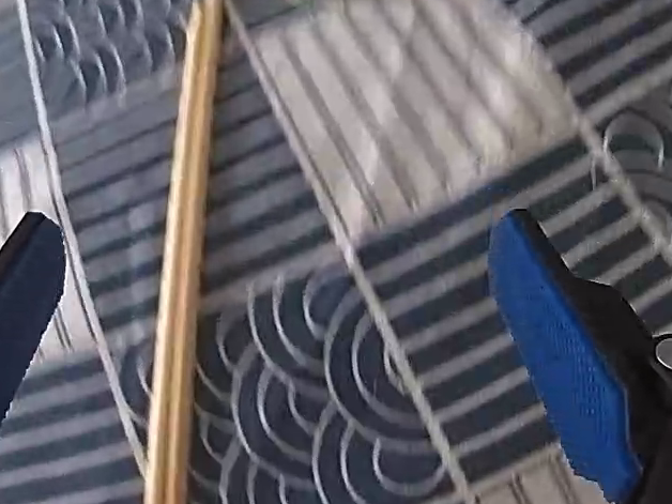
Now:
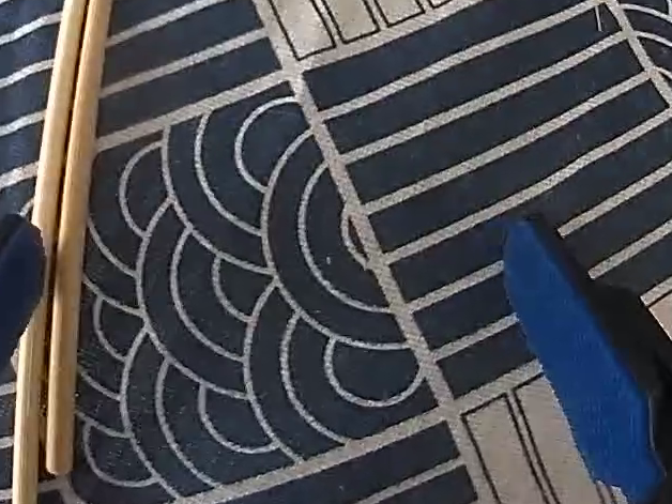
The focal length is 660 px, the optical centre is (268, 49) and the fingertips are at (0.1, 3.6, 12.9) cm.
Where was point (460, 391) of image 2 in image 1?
[475, 478]
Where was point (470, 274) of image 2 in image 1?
[483, 388]
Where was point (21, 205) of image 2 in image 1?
[145, 351]
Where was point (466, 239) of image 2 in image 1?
[481, 367]
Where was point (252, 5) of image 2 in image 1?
[312, 195]
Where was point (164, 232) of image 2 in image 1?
[252, 370]
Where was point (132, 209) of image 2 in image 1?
[228, 354]
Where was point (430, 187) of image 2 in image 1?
[453, 329]
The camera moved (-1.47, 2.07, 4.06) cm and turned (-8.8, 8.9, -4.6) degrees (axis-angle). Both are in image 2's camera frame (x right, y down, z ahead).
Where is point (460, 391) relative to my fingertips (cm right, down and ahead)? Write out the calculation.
Match in image 1: (475, 478)
Lens distortion: too large to triangulate
Depth ≈ 10.6 cm
Right of the camera ≈ 3.5 cm
Down from the camera ≈ 6.3 cm
From the fingertips = (right, down, depth) - fingertips = (3.5, 6.3, 10.6) - (0.1, 3.6, 12.9) = (3.4, 2.7, -2.3) cm
Between the fingers? no
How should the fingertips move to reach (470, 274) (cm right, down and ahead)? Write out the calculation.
Match in image 1: (483, 388)
Lens distortion: too large to triangulate
Depth ≈ 11.5 cm
Right of the camera ≈ 3.8 cm
Down from the camera ≈ 4.2 cm
From the fingertips = (right, down, depth) - fingertips = (3.8, 4.2, 11.5) - (0.1, 3.6, 12.9) = (3.7, 0.6, -1.4) cm
Between the fingers? maybe
